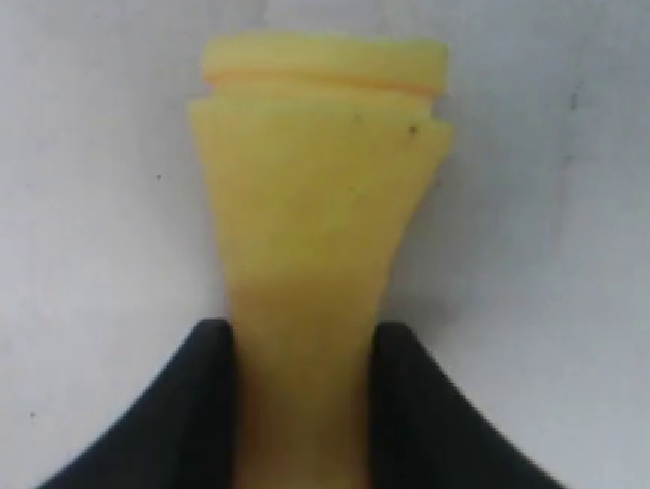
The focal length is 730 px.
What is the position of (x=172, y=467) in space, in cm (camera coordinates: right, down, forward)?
(-1.6, 2.2, 7.7)

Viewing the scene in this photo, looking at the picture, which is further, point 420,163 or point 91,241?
point 91,241

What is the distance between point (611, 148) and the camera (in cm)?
12.3

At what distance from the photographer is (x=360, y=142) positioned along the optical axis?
102 mm

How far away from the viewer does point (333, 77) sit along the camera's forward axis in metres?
0.104

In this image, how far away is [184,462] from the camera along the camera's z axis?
0.259 feet

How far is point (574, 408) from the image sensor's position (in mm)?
127

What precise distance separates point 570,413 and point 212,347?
0.062 meters

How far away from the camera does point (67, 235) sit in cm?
13.4

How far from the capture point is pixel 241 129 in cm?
10.4

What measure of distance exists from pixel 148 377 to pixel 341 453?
0.137 ft

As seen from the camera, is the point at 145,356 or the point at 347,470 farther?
the point at 145,356

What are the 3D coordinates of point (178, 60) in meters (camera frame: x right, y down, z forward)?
(-0.026, -0.033, 0.129)

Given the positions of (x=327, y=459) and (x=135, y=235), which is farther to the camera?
(x=135, y=235)

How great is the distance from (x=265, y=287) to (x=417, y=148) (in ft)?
0.100

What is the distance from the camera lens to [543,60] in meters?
0.122

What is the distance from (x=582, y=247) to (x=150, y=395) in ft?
0.243

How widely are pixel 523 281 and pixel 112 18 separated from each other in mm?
86

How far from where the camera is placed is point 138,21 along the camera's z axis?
0.129m

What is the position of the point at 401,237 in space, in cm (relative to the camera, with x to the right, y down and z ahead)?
(1.2, -0.1, 11.8)

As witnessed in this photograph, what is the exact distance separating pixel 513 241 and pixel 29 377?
0.296ft
